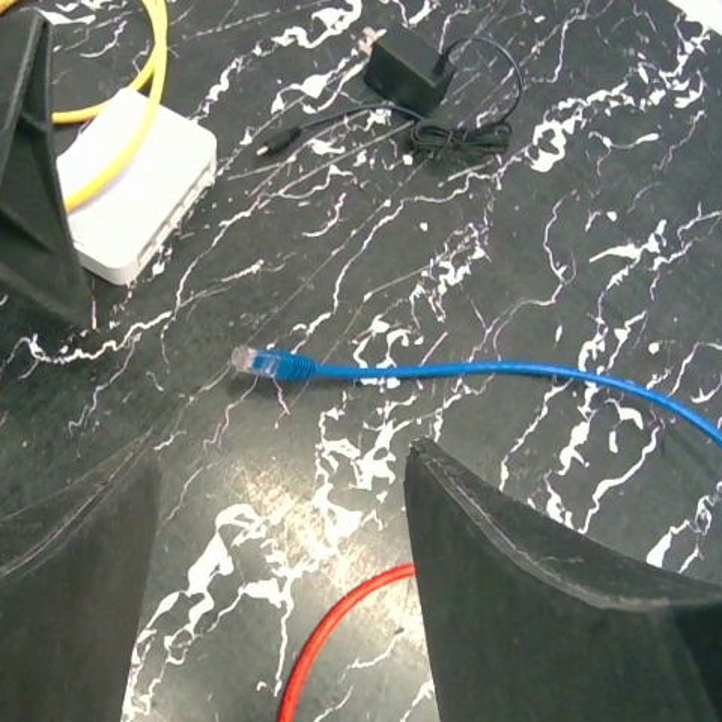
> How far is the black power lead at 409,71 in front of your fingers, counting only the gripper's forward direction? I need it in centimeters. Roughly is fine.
31 centimeters.
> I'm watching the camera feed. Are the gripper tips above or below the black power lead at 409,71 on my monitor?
Below.
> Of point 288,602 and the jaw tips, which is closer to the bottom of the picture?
Point 288,602.
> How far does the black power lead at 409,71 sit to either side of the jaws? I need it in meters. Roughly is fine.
0.09 meters right.
